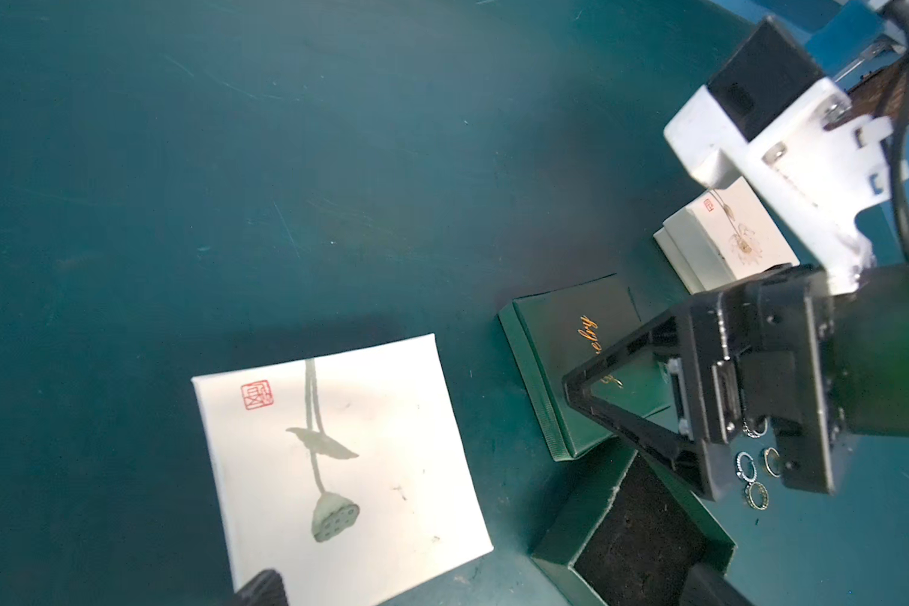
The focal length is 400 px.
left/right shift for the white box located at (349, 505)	left by 1.9 in
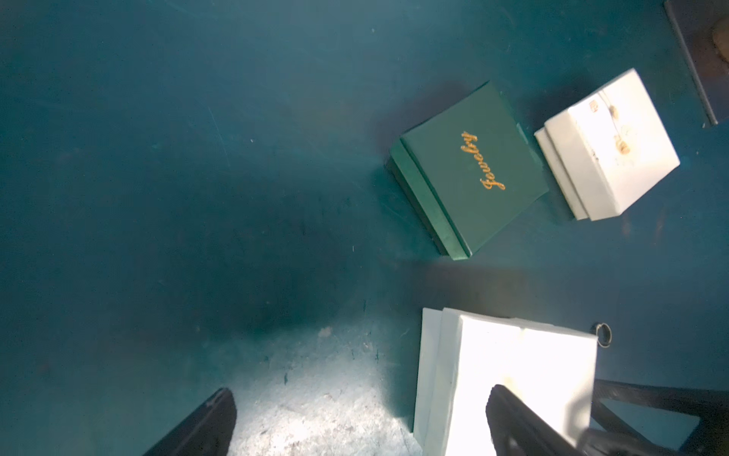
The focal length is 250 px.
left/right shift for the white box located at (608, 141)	right by 7.5 in
